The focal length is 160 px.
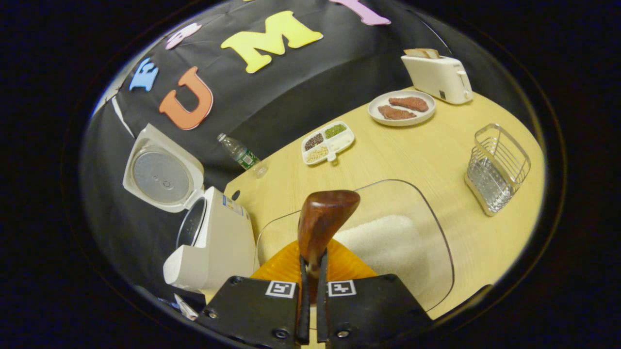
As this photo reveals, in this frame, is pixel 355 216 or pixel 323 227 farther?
pixel 355 216

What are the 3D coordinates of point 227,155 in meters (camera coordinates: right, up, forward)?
(-0.408, 0.122, 0.675)

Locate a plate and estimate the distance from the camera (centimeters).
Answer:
[401,109], 36.3 centimeters

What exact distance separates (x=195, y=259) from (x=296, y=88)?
65.6 centimetres

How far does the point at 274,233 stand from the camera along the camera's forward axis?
329mm

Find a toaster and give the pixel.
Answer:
[436,77]

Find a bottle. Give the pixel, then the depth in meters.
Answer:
(241, 156), 0.485 meters

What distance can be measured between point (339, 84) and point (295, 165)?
0.41 meters

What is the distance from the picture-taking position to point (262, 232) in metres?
0.35

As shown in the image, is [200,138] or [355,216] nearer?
[355,216]

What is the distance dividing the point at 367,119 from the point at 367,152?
0.16 meters

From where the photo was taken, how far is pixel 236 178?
2.344ft

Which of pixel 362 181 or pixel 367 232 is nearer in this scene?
pixel 367 232

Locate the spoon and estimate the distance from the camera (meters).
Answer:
[322,218], 0.083 meters

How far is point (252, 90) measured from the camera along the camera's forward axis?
0.51 meters

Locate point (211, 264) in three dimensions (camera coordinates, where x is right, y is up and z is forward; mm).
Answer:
(-153, -151, 166)

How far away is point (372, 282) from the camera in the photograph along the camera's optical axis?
6.1 cm

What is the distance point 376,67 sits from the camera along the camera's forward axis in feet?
1.48

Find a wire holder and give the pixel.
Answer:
[497,167]

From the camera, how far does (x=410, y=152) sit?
272 mm

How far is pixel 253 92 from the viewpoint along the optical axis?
516 mm

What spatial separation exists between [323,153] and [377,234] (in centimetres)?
27.6

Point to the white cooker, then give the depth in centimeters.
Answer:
(218, 242), 21.3 centimeters
